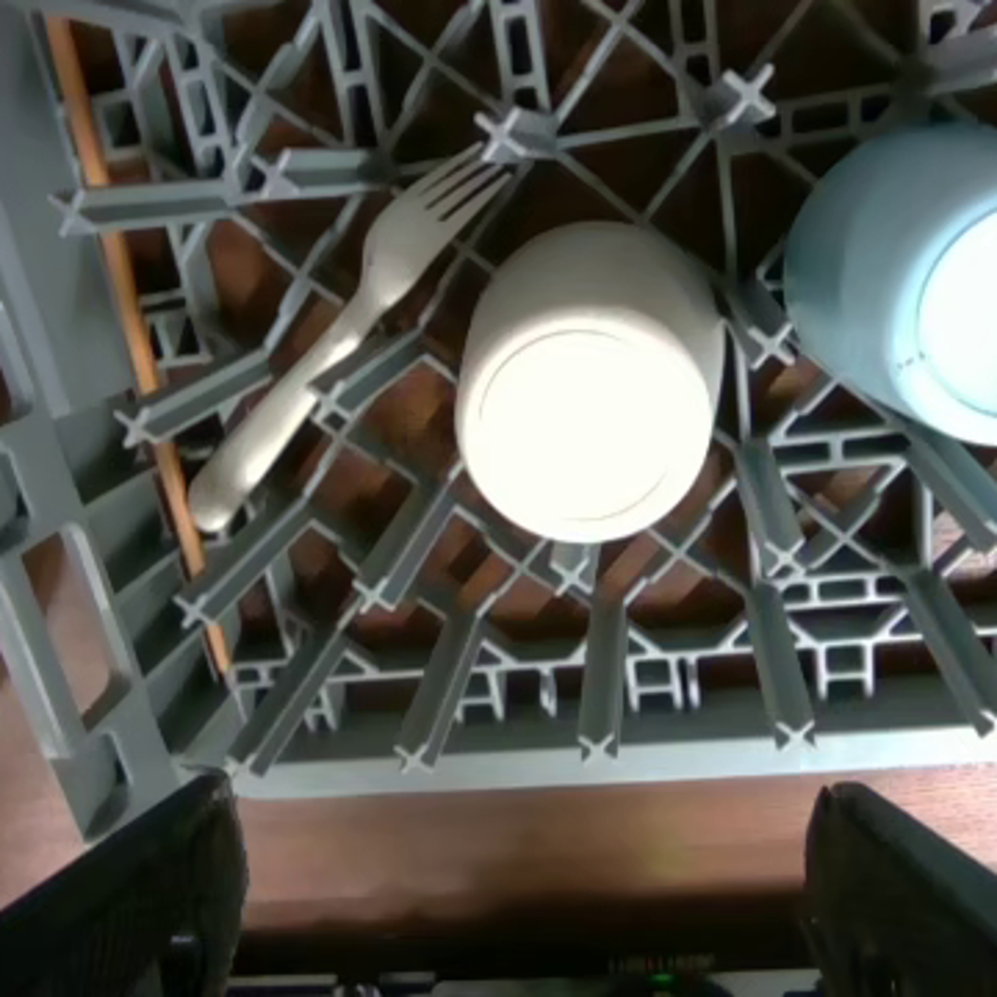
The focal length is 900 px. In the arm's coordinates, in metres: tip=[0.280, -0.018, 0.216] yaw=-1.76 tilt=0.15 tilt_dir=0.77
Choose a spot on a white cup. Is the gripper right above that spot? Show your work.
White cup: at (594, 361)
Going straight down, the gripper lands at: (591, 478)
Error right in the picture ≈ 0.000 m
Error up in the picture ≈ 0.027 m
Picture right, in the arm's axes = (cos(yaw), sin(yaw)) = (cos(-1.76), sin(-1.76)) = (-0.188, -0.982)
Picture up, in the arm's axes = (-sin(yaw), cos(yaw)) = (0.982, -0.188)
Move = error right × picture right + error up × picture up = 0.000 × (-0.188, -0.982) + 0.027 × (0.982, -0.188) = (0.027, -0.005) m
New position = tip + move = (0.280, -0.018) + (0.027, -0.005) = (0.307, -0.023) m
Length of the move = √(0.027² + (-0.005)²) = 0.027 m
Lined up (within 0.02 m)? 0.027 ≥ 0.02, so no
